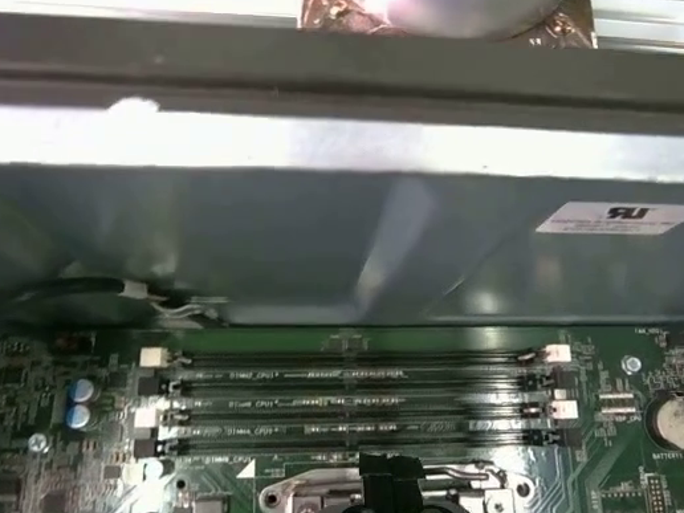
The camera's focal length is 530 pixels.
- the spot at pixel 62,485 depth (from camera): 7.2 inches
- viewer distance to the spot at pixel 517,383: 8.0 inches
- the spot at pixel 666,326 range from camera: 8.6 inches
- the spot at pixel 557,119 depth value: 2.6 inches
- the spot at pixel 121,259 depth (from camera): 5.4 inches
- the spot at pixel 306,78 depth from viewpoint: 2.5 inches
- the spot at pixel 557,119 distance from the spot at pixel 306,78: 1.3 inches
